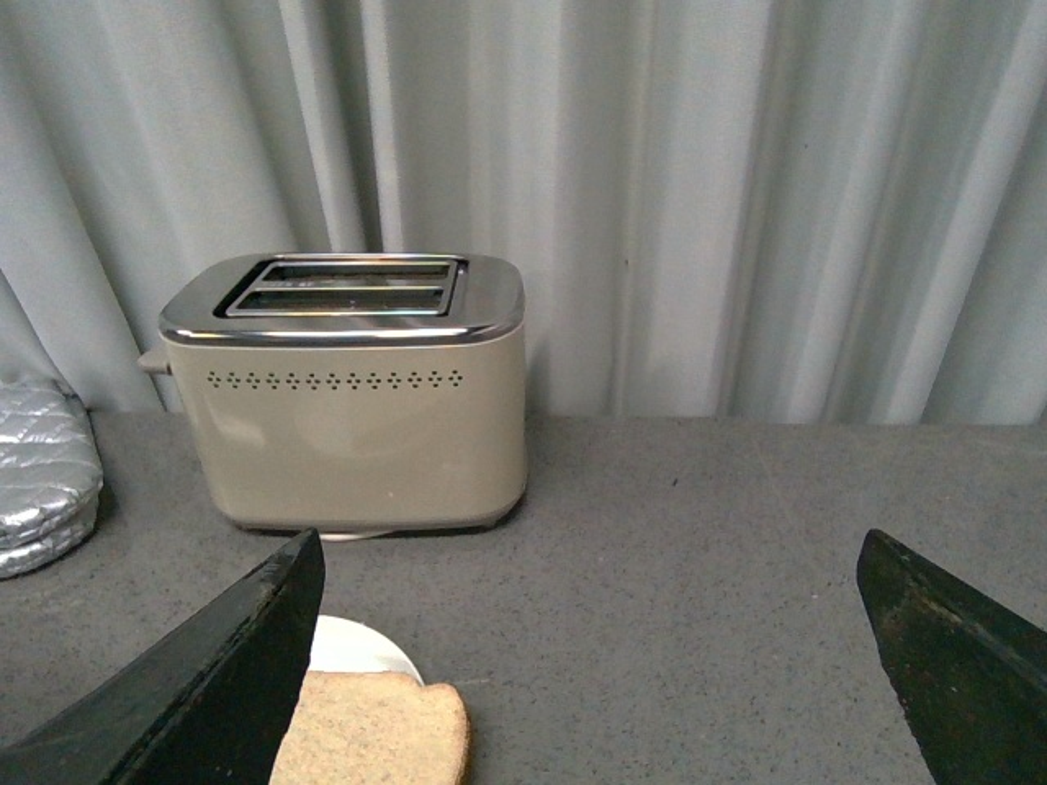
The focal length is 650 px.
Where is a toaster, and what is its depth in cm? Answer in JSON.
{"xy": [350, 393], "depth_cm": 43.5}
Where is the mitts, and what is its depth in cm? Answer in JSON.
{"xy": [41, 473], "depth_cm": 50.9}
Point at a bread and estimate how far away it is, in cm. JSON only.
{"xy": [368, 728], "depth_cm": 34.9}
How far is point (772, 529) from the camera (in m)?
0.52
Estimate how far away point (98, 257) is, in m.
0.62
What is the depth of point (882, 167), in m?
0.54
